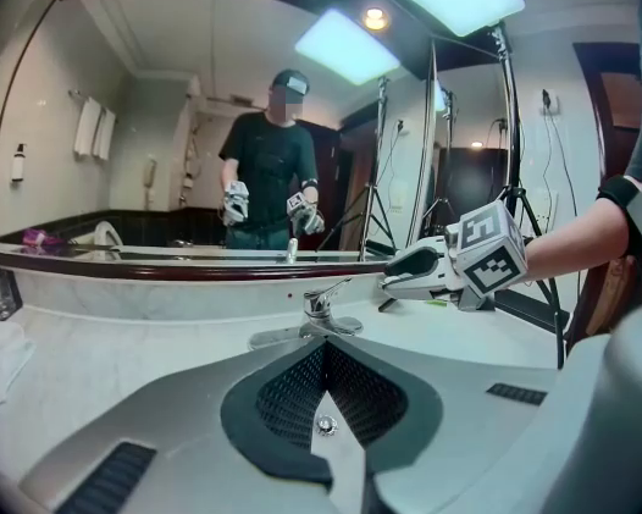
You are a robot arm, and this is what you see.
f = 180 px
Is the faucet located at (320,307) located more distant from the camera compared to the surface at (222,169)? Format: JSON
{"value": false}
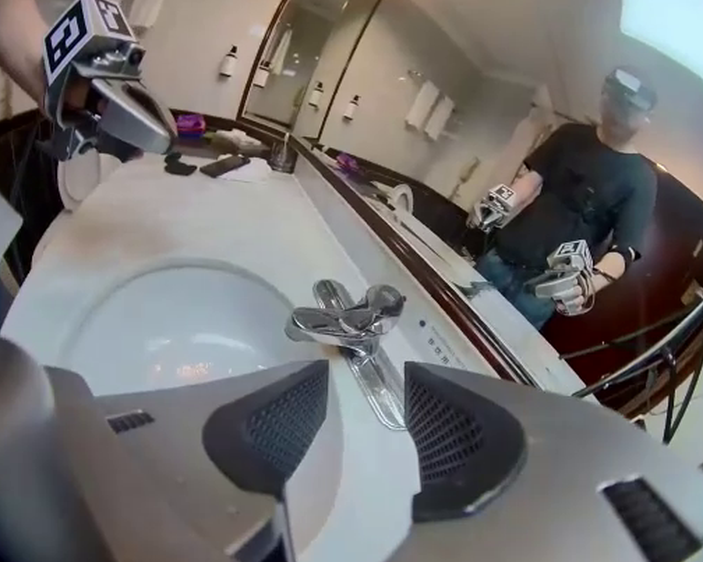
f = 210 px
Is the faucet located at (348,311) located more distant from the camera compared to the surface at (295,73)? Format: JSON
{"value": false}
